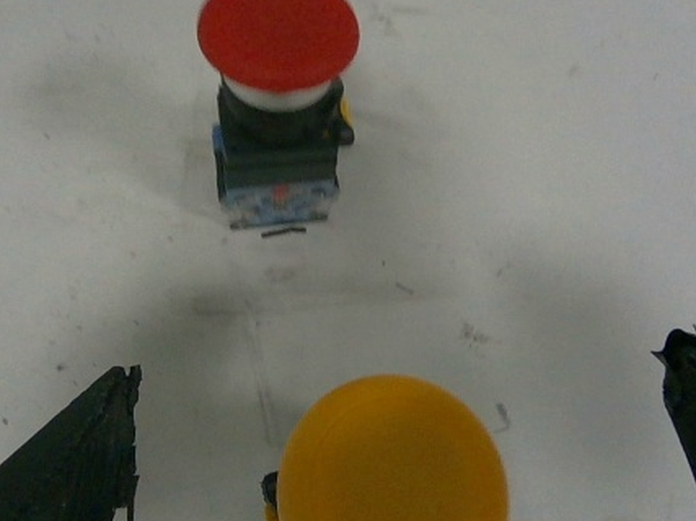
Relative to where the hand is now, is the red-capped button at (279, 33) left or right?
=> left
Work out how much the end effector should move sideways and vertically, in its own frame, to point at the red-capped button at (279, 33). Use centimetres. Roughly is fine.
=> left 2 centimetres; up 3 centimetres
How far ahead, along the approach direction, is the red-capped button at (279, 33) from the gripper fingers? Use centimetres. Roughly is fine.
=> roughly 8 centimetres
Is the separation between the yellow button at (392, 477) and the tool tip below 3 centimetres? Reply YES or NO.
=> YES
